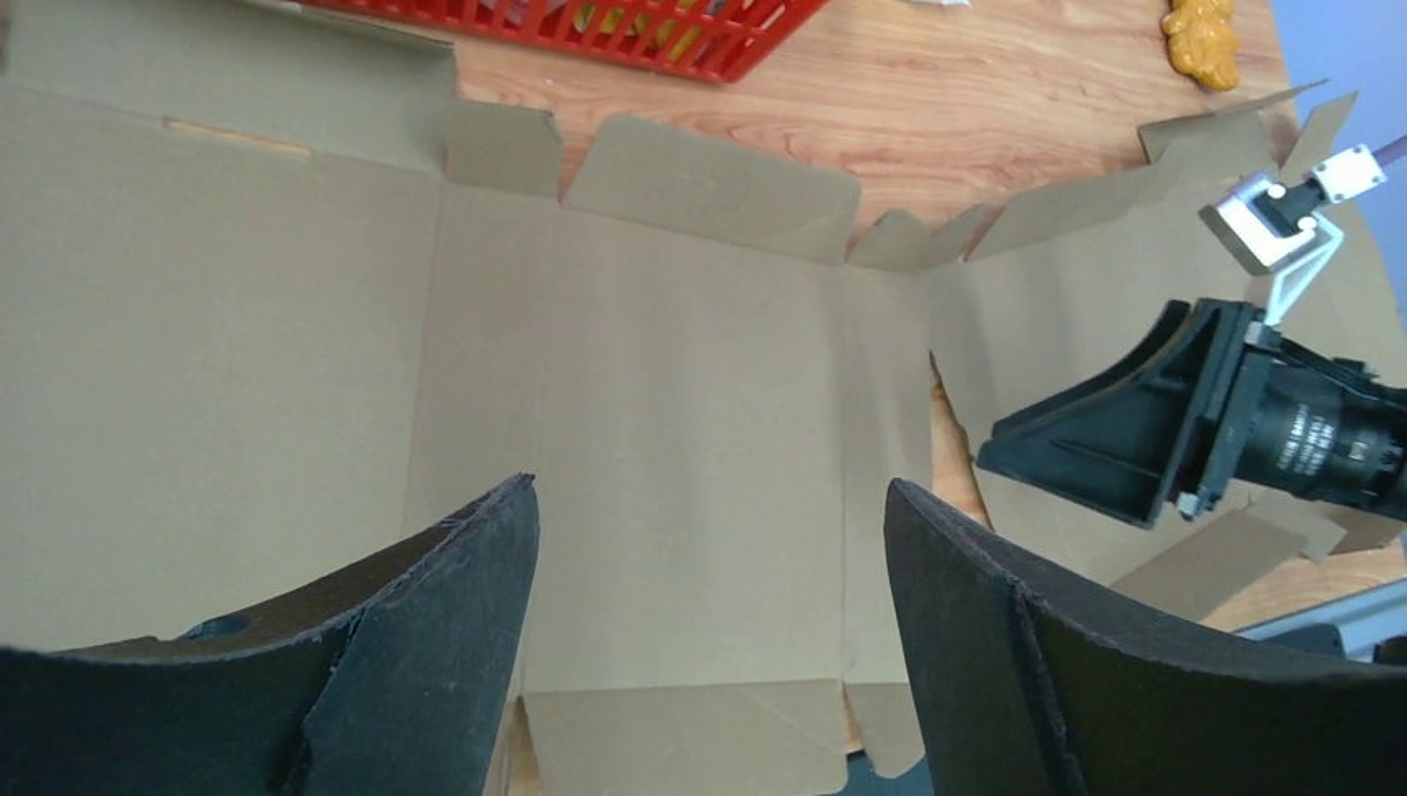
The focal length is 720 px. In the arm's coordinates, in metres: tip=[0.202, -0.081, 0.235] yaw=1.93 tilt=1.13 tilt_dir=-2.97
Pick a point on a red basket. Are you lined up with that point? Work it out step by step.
Red basket: at (701, 40)
Where the gripper would land if it went straight down: (540, 525)
Error right in the picture ≈ 0.063 m
Error up in the picture ≈ 0.261 m
Picture right, in the arm's axes = (cos(yaw), sin(yaw)) = (cos(1.93), sin(1.93)) = (-0.352, 0.936)
Picture up, in the arm's axes = (-sin(yaw), cos(yaw)) = (-0.936, -0.352)
Move = error right × picture right + error up × picture up = 0.063 × (-0.352, 0.936) + 0.261 × (-0.936, -0.352) = (-0.266, -0.033) m
Goal = tip + move = (0.202, -0.081) + (-0.266, -0.033) = (-0.064, -0.114) m
Distance to move = √((-0.266)² + (-0.033)²) = 0.268 m
Lined up (within 0.02 m)? 0.268 ≥ 0.02, so no
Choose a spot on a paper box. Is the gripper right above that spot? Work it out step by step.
Paper box: at (329, 330)
Where the gripper would land if it went straight down: (540, 525)
Error right in the picture ≈ -0.105 m
Error up in the picture ≈ 0.088 m
Picture right, in the arm's axes = (cos(yaw), sin(yaw)) = (cos(1.93), sin(1.93)) = (-0.352, 0.936)
Picture up, in the arm's axes = (-sin(yaw), cos(yaw)) = (-0.936, -0.352)
Move = error right × picture right + error up × picture up = -0.105 × (-0.352, 0.936) + 0.088 × (-0.936, -0.352) = (-0.045, -0.129) m
Goal = tip + move = (0.202, -0.081) + (-0.045, -0.129) = (0.157, -0.210) m
Distance to move = √((-0.045)² + (-0.129)²) = 0.137 m
Lined up (within 0.02 m)? 0.137 ≥ 0.02, so no
